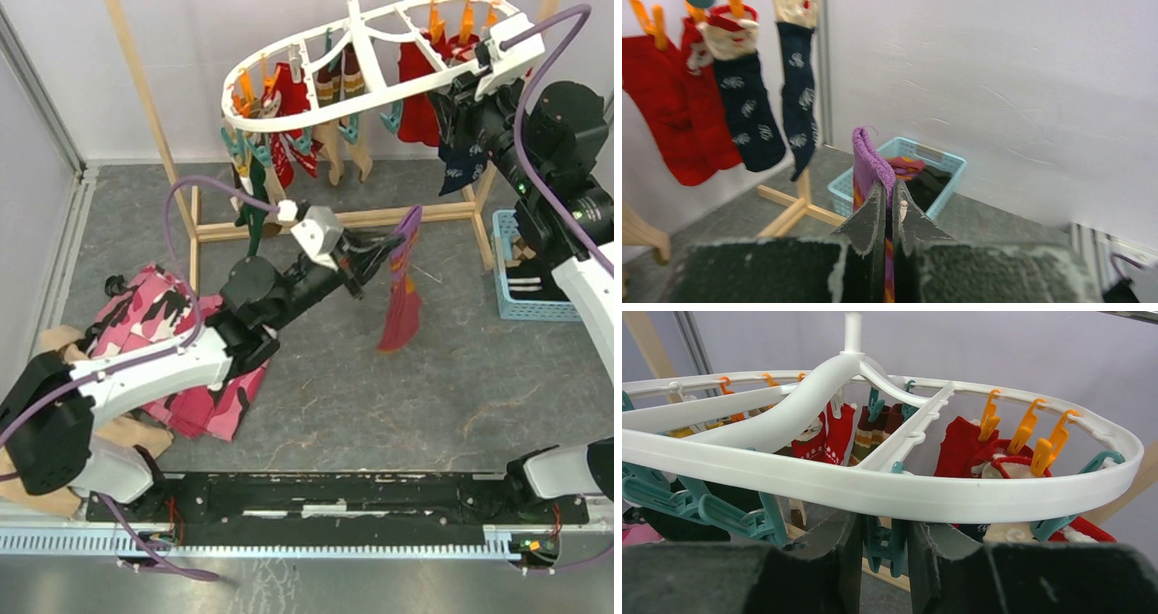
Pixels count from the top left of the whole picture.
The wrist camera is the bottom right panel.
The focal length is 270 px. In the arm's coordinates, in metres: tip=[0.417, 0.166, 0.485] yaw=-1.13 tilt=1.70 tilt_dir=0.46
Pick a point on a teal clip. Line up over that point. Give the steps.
Teal clip: pixel (898, 548)
Where the gripper would land: (885, 494)
Error right in the image ≈ 0.004 m
Error up in the image ≈ -0.035 m
Image right, in the arm's axes = (cos(yaw), sin(yaw)) = (cos(-1.13), sin(-1.13)) = (0.427, -0.904)
Image up, in the arm's axes = (-sin(yaw), cos(yaw)) = (0.904, 0.427)
Move = error right · image right + error up · image up = 0.004 · (0.427, -0.904) + (-0.035) · (0.904, 0.427) = (-0.030, -0.019) m
Goal = tip + move = (0.417, 0.166) + (-0.030, -0.019) = (0.387, 0.147) m
Length of the move = √((-0.030)² + (-0.019)²) = 0.036 m
Lined up before the move (within 0.02 m)? 0.036 ≥ 0.02, so no
